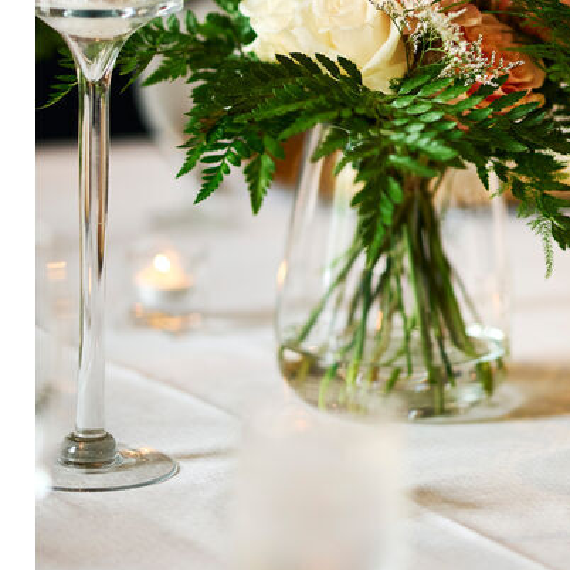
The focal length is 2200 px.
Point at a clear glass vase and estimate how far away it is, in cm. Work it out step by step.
Position in the image: (393, 295)
Edge pixels: (311, 136), (455, 417)
Size in pixels = √((455 − 311)² + (417 − 136)²) = 316 px
True size ≈ 20.1 cm
Depth = focal length × true size ÷ size in pixels = 2200 × 20.1 ÷ 316 = 139.9 cm
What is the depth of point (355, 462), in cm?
103.4
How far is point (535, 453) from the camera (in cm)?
133.7
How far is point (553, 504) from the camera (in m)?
1.260
